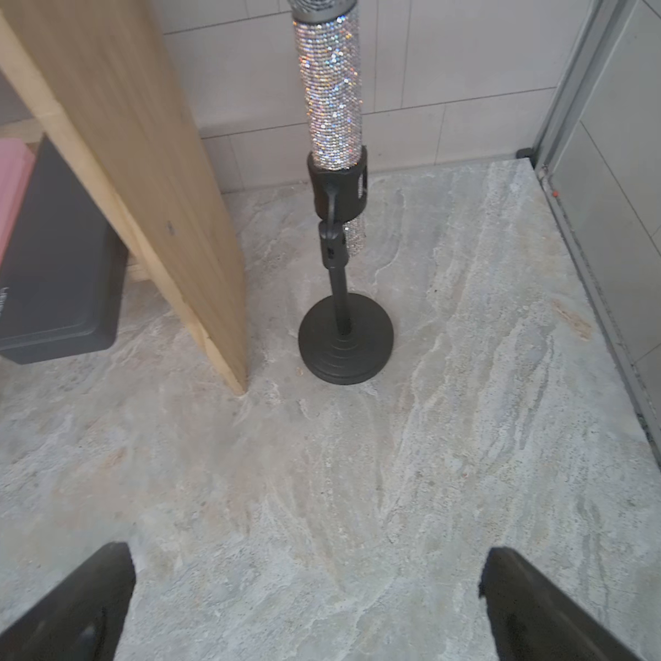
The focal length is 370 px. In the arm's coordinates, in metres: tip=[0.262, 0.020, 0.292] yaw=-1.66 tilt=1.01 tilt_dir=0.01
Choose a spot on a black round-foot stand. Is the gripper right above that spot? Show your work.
Black round-foot stand: at (346, 343)
Going straight down, the gripper lands at: (352, 581)
Error right in the picture: about 0.004 m
Error up in the picture: about 0.219 m
Picture right, in the arm's axes = (cos(yaw), sin(yaw)) = (cos(-1.66), sin(-1.66)) = (-0.089, -0.996)
Picture up, in the arm's axes = (-sin(yaw), cos(yaw)) = (0.996, -0.089)
Move = error right * picture right + error up * picture up = 0.004 * (-0.089, -0.996) + 0.219 * (0.996, -0.089) = (0.218, -0.023) m
Target = tip + move = (0.262, 0.020) + (0.218, -0.023) = (0.480, -0.003) m
Length of the move = sqrt(0.218^2 + (-0.023)^2) = 0.219 m
Lined up (within 0.02 m)? 0.219 >= 0.02, so no
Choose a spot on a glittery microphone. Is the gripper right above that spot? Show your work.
Glittery microphone: at (334, 85)
Going straight down, the gripper lands at: (352, 581)
Error right in the picture: about 0.012 m, ignoring height (the point only appears left of the landing spot because of the viewpoint)
Error up in the picture: about 0.248 m
Picture right, in the arm's axes = (cos(yaw), sin(yaw)) = (cos(-1.66), sin(-1.66)) = (-0.089, -0.996)
Picture up, in the arm's axes = (-sin(yaw), cos(yaw)) = (0.996, -0.089)
Move = error right * picture right + error up * picture up = 0.012 * (-0.089, -0.996) + 0.248 * (0.996, -0.089) = (0.246, -0.034) m
Target = tip + move = (0.262, 0.020) + (0.246, -0.034) = (0.508, -0.014) m
Length of the move = sqrt(0.246^2 + (-0.034)^2) = 0.248 m
Lined up (within 0.02 m)? 0.248 >= 0.02, so no
